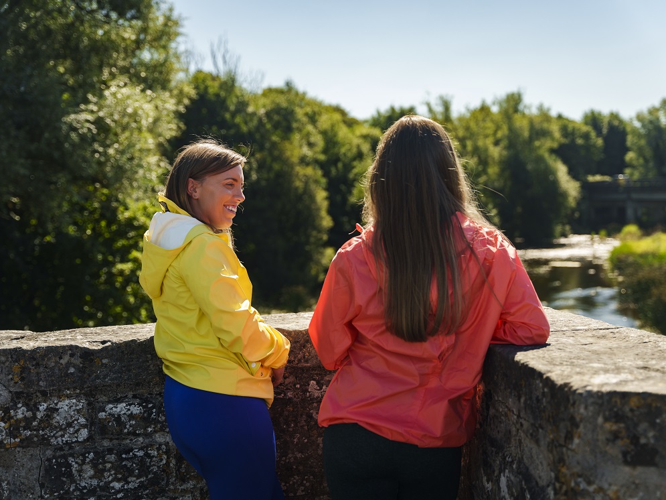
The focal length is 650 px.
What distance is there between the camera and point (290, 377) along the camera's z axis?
257cm

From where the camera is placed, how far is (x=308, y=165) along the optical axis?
30718mm

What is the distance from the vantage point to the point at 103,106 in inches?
498

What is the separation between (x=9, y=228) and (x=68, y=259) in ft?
5.38

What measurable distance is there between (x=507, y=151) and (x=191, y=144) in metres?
47.4

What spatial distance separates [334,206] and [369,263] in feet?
107

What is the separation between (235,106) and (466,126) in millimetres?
21575

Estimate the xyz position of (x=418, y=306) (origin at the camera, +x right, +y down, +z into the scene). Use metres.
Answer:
(0.24, 0.16, 1.81)

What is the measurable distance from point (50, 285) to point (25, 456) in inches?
511

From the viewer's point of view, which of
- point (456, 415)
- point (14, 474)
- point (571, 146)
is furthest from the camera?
point (571, 146)

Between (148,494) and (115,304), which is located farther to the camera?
(115,304)

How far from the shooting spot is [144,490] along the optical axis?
247 centimetres

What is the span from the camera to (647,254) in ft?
87.9

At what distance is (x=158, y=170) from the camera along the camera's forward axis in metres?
13.7

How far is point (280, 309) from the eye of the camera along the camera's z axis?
24.4m

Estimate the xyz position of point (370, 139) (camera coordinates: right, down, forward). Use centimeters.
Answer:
(243, -715, 4191)

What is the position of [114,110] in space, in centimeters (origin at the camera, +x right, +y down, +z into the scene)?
(-432, -274, 1275)

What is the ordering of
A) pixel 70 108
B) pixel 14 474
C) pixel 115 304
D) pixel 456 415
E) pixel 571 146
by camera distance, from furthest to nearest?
pixel 571 146 → pixel 115 304 → pixel 70 108 → pixel 14 474 → pixel 456 415

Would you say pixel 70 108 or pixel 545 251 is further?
pixel 545 251

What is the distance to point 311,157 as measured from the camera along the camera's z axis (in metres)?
30.1

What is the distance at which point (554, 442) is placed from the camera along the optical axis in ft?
5.36

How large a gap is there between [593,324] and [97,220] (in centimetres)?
1401

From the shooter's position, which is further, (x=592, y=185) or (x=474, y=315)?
(x=592, y=185)
